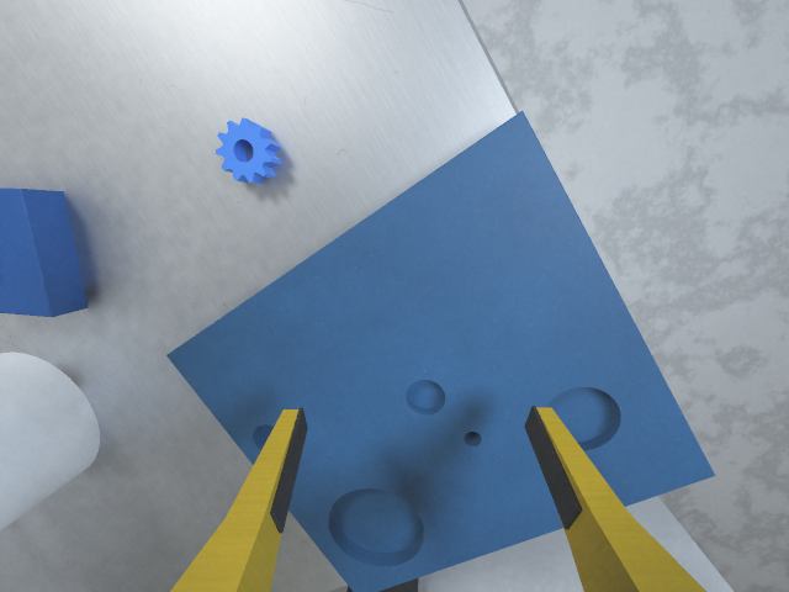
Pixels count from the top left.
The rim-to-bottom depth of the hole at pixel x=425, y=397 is 6 mm.
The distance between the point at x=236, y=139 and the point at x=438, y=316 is 114 mm.
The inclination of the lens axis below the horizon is 74°.
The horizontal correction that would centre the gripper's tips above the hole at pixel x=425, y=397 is 10 mm.
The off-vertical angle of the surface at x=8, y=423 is 0°.
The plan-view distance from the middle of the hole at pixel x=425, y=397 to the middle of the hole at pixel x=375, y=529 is 85 mm.
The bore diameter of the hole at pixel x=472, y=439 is 8 mm.
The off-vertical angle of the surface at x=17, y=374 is 0°.
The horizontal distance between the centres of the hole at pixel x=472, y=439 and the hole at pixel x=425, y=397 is 30 mm.
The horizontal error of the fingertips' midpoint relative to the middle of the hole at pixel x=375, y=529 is 93 mm.
